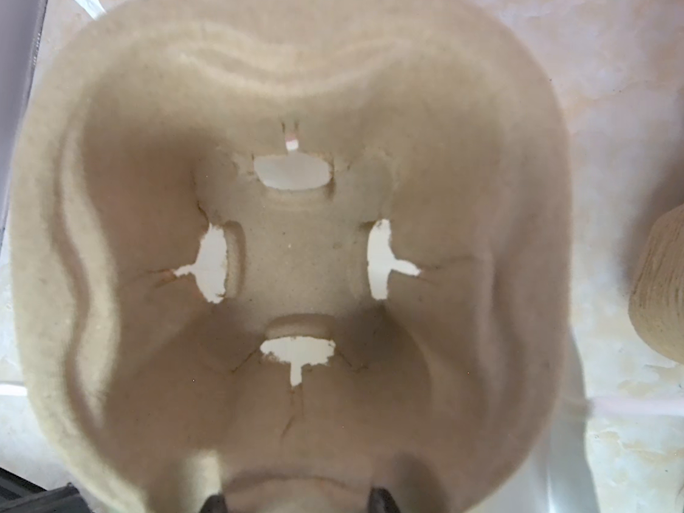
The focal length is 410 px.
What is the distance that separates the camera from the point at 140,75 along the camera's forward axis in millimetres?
78

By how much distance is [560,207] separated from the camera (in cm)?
8.0

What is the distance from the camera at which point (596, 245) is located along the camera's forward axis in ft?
1.159

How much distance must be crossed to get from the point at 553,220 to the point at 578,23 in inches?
14.58

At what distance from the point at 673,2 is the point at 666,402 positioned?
0.290 m

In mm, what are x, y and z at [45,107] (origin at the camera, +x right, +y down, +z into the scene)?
(-55, -26, 71)

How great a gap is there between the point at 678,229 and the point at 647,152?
0.103 m

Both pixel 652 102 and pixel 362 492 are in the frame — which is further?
pixel 652 102

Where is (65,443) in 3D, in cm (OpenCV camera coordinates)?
(-5.6, 3.5, 7.5)

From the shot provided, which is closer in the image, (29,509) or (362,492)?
(362,492)

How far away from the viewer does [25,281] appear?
2.83 inches

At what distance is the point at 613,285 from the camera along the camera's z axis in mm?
349

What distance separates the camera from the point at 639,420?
1.109 ft

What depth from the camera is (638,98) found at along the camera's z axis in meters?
0.358

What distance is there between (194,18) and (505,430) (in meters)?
0.096

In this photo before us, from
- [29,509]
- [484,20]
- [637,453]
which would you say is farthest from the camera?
[637,453]

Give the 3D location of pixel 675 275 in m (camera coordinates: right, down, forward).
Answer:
(0.190, 0.011, 0.260)

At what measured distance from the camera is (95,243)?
0.255 feet

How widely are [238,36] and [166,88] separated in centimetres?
1.8

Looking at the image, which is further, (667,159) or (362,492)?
(667,159)

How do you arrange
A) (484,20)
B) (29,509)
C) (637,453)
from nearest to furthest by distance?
(484,20)
(29,509)
(637,453)

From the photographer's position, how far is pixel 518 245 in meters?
0.083

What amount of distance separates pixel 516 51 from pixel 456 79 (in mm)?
10
